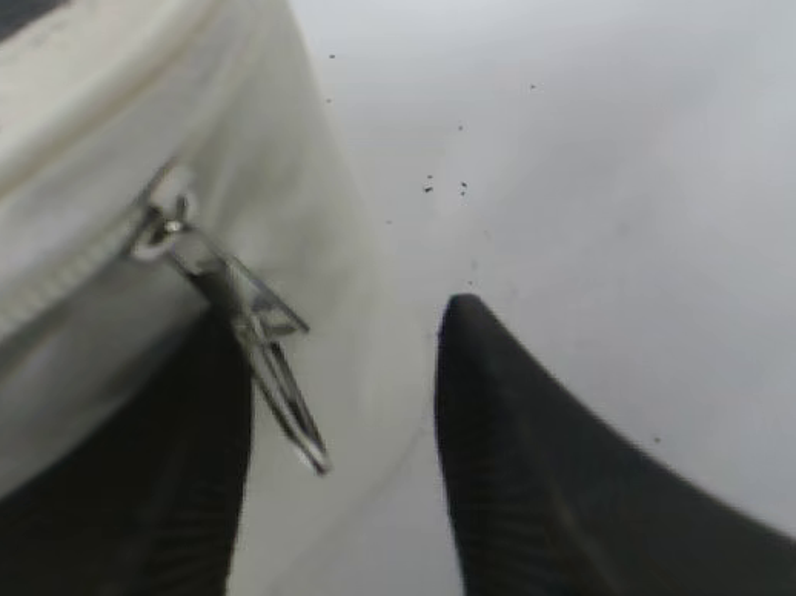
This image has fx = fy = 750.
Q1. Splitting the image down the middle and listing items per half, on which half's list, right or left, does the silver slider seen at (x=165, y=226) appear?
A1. Left

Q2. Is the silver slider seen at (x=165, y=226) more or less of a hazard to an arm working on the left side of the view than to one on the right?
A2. More

